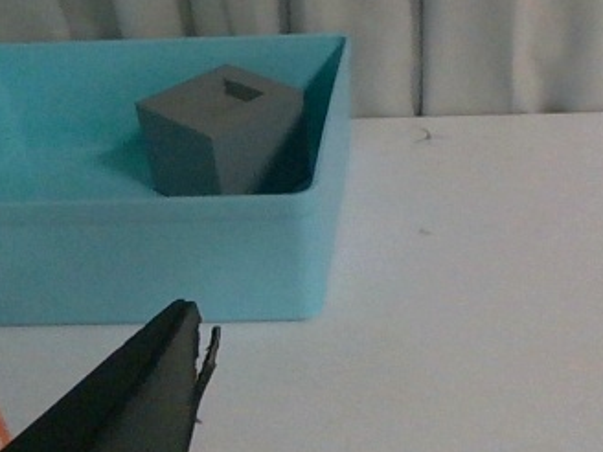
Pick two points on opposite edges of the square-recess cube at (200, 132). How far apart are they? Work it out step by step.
Real size ≈ 11.9 cm
Opposite edges: (144, 136), (302, 125)
Size in pixels = sqrt((302 - 144)^2 + (136 - 125)^2) = 158 px
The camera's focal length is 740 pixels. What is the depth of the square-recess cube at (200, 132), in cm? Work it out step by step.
Distance = focal length * real size / size in pixels = 740 * 11.9 / 158 = 55.7 cm
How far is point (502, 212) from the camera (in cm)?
56.3
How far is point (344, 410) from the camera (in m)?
0.408
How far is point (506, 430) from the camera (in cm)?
39.2
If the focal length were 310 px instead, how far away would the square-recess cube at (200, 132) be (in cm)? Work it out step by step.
Distance = focal length * real size / size in pixels = 310 * 11.9 / 158 = 23.3 cm
